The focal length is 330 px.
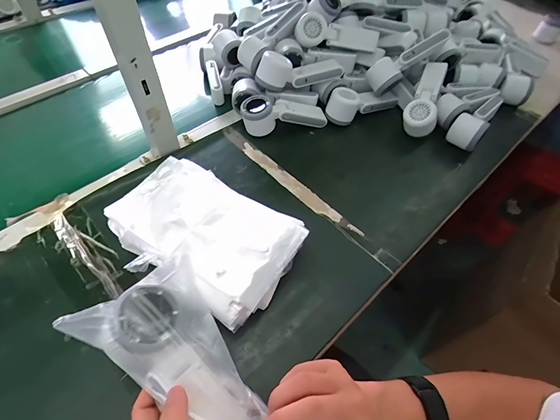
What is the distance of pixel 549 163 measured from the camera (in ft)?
3.048

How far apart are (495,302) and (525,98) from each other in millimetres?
453

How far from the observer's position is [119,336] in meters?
0.256

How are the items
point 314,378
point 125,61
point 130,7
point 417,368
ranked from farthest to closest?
point 417,368, point 125,61, point 130,7, point 314,378

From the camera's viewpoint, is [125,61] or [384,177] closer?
[125,61]

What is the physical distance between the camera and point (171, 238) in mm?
421

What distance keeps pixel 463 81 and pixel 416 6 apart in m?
0.189

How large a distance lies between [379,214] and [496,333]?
53.0 centimetres

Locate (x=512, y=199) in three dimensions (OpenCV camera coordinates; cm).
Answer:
(107.7, -4.7, 151.5)

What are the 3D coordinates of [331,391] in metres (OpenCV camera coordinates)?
(0.041, 0.144, 0.260)

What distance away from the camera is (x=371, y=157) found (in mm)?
620

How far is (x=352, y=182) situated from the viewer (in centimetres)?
58.1

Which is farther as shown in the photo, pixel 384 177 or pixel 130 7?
pixel 384 177

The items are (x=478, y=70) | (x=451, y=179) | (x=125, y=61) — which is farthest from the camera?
(x=478, y=70)

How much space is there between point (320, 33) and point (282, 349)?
56.5 cm

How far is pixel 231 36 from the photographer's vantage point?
2.216ft

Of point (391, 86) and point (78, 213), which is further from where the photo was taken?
point (391, 86)

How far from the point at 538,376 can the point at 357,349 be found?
0.476 m

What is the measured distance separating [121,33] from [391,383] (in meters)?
0.510

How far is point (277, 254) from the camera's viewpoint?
426mm

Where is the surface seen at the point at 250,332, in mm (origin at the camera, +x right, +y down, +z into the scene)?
(-37, 153, 409)

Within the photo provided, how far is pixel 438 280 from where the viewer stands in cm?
106.9

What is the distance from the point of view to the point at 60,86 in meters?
0.725
